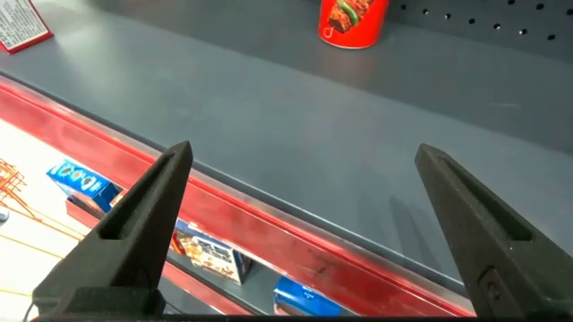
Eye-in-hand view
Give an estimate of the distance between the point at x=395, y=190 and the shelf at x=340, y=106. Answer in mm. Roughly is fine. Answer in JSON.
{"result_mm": 73}

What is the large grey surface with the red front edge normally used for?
Holding or displaying goods

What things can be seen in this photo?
Grey shelves with red edges, a red can, small boxes, gripper fingers

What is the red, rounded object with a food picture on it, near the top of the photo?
A can

